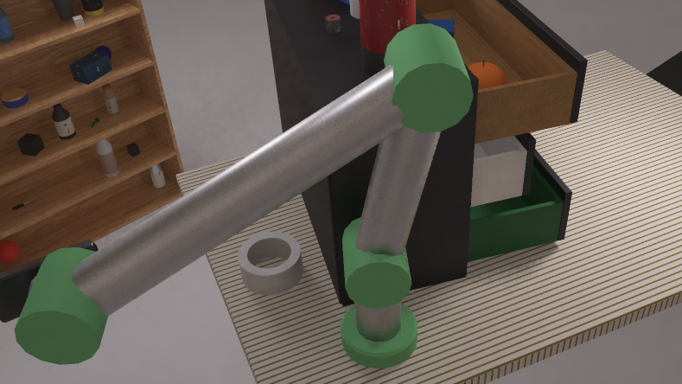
### I'd like the distance from the camera to the spot at pixel (205, 271). Use centimeters. Roughly is fine. Answer in JSON.
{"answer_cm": 260}

### distance camera the gear located at (333, 23)
Use centimeters. Roughly is fine. Answer in JSON.
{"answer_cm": 110}

### depth of the spot at pixel (419, 225)
Use centimeters. Roughly is fine. Answer in JSON.
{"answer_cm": 110}

